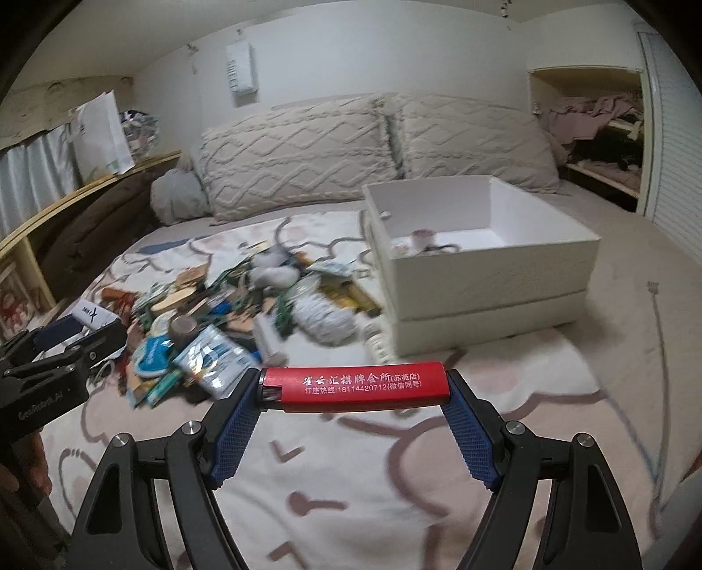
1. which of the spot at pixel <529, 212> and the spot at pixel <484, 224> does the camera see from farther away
The farther one is the spot at pixel <484, 224>.
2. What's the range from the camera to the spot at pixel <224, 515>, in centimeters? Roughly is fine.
Looks like 14 cm.
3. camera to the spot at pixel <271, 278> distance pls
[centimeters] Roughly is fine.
Its depth is about 36 cm.
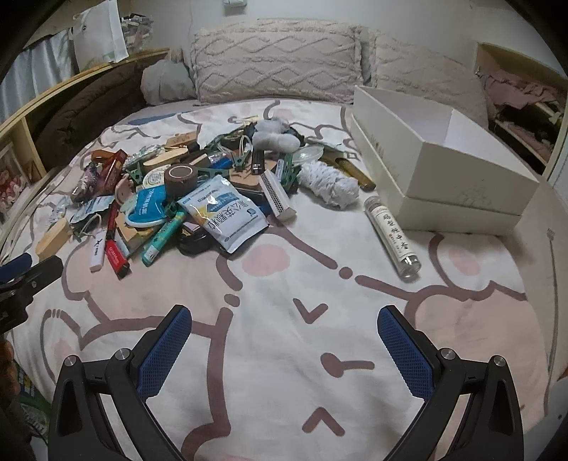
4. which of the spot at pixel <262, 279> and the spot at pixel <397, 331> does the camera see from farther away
The farther one is the spot at pixel <262, 279>.
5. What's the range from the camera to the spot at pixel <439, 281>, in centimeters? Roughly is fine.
Looks like 18 cm.
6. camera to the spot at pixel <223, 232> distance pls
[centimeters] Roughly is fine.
Its depth is about 21 cm.
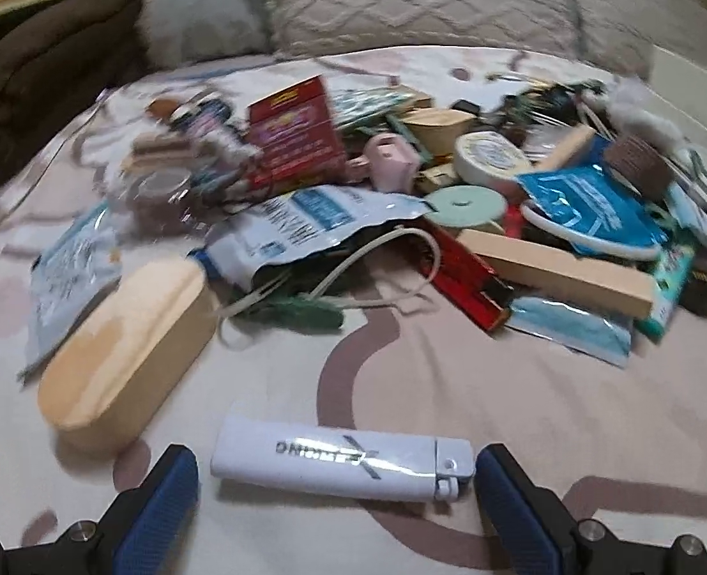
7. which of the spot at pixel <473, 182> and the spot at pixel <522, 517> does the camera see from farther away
The farther one is the spot at pixel <473, 182>.
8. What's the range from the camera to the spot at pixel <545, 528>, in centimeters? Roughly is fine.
Looks like 7 cm.
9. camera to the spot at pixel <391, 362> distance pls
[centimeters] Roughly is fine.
Its depth is about 14 cm.
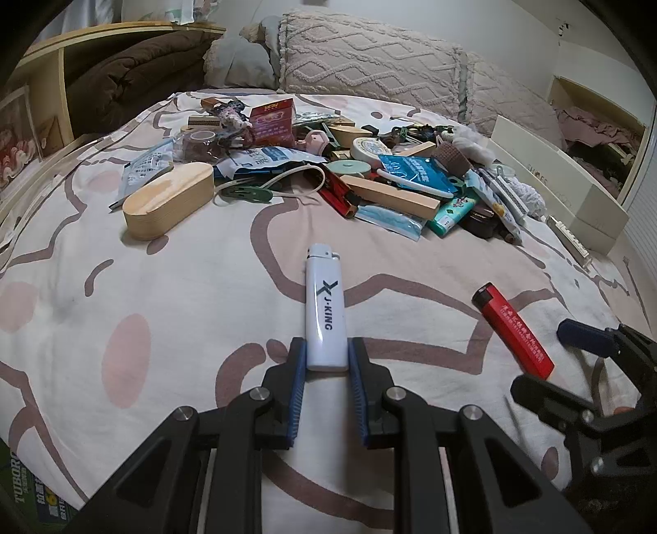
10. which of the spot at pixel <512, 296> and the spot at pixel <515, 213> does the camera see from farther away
The farther one is the spot at pixel <515, 213>.
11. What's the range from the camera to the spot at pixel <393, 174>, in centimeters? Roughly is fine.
Looks like 22 cm.
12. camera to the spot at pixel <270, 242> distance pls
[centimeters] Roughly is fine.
Its depth is about 16 cm.
